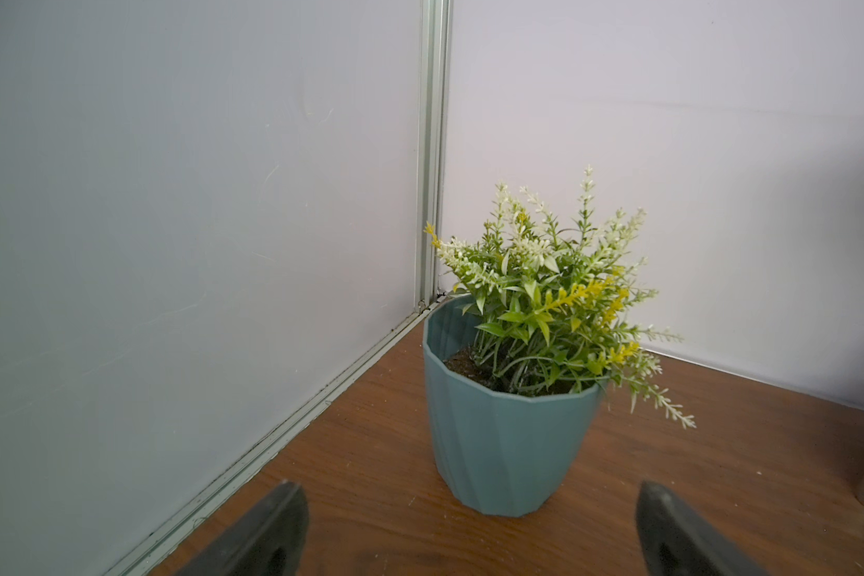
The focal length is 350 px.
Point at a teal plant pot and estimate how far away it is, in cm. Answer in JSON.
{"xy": [505, 440], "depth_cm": 21.3}
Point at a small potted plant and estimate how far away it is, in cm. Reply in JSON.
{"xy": [530, 322], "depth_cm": 18.9}
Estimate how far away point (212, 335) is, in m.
0.276
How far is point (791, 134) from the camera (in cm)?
37.5
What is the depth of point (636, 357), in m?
0.205
